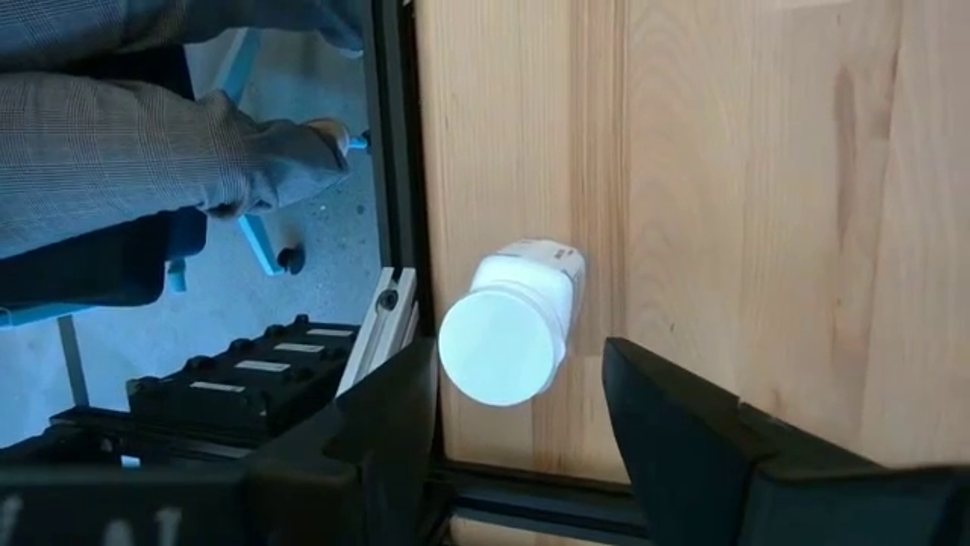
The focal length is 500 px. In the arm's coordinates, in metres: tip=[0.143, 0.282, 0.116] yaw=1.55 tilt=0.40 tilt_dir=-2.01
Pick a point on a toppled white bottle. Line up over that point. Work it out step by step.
Toppled white bottle: at (508, 317)
Going straight down, the gripper lands at: (609, 262)
Offset right in the picture ≈ -0.019 m
Offset up in the picture ≈ -0.004 m
Picture right, in the arm's axes = (cos(yaw), sin(yaw)) = (cos(1.55), sin(1.55)) = (0.021, 1.000)
Picture up, in the arm's axes = (-sin(yaw), cos(yaw)) = (-1.000, 0.021)
Move = offset right × picture right + offset up × picture up = -0.019 × (0.021, 1.000) + (-0.004) × (-1.000, 0.021) = (0.004, -0.019) m
Target = tip + move = (0.143, 0.282) + (0.004, -0.019) = (0.147, 0.263) m
Distance to move = √(0.004² + (-0.019)²) = 0.019 m
Lined up before the move (within 0.02 m)? 0.019 < 0.02, so yes
